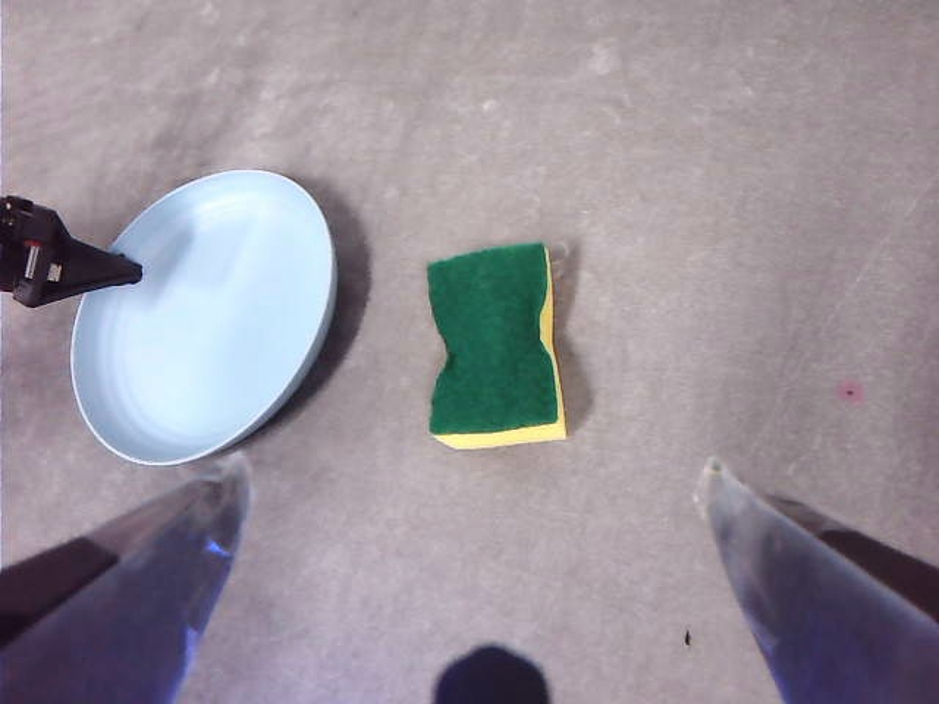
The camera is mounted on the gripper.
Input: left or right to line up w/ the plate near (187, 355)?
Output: left
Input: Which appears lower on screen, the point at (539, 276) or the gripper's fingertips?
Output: the gripper's fingertips
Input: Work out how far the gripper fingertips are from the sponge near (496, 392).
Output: 19.5cm
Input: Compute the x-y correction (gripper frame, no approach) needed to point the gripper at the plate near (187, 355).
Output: 19.3cm left, 9.0cm down
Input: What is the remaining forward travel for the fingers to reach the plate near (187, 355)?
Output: 29.2cm
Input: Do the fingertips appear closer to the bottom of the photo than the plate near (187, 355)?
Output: yes
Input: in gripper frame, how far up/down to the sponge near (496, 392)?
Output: 6.6cm down
